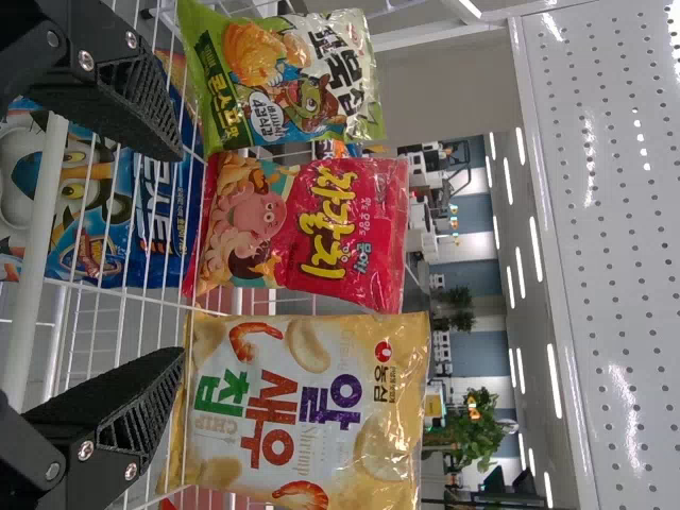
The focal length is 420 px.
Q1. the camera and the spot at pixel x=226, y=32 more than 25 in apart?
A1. No

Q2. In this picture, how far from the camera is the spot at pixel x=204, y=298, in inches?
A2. 18.2 in

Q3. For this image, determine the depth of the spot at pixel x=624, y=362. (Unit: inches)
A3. 14.7 in

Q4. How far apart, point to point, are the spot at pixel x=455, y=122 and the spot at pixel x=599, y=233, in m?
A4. 2.008 m

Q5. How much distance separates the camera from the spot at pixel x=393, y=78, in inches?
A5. 78.2 in

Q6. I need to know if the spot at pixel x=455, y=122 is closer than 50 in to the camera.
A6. No

